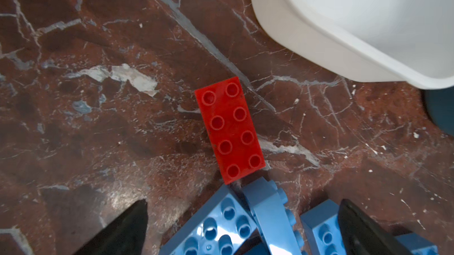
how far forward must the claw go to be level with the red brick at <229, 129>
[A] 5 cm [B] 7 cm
[A]
